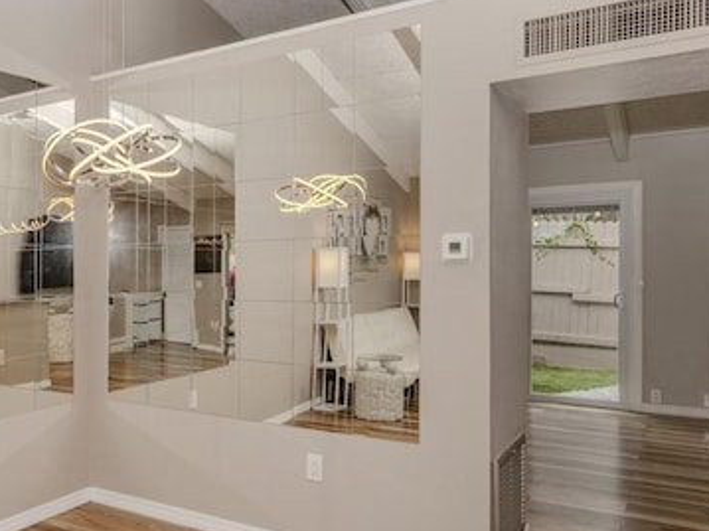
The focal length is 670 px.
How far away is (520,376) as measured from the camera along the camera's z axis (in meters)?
3.41

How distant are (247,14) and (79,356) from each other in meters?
2.82

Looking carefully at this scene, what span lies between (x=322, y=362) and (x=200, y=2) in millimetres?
2939

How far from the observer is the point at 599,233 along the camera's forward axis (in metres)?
8.16

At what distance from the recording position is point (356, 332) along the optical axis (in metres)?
3.10

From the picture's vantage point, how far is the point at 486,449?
2.81 metres

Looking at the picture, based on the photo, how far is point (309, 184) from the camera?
10.4 feet

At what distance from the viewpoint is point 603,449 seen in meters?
5.48

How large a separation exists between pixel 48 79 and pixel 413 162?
79.8 inches

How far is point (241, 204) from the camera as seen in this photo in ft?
11.0

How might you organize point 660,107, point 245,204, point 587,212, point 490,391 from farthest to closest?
point 587,212
point 660,107
point 245,204
point 490,391

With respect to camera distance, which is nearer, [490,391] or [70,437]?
[490,391]

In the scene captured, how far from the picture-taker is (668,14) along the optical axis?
2621 millimetres

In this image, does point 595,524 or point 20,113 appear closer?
point 20,113

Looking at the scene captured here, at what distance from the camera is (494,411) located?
9.46ft

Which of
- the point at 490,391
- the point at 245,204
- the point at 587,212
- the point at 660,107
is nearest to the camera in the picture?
the point at 490,391

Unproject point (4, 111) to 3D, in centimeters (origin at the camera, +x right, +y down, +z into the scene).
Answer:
(-177, -78, 316)

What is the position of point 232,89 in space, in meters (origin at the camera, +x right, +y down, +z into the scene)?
(-0.64, -0.90, 3.39)

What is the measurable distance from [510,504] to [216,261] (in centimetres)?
182

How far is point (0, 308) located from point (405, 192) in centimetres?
206

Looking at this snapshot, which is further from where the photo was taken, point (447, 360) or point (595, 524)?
point (595, 524)

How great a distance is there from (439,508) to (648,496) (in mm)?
2058

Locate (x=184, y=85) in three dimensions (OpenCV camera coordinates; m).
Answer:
(-0.92, -0.97, 3.53)
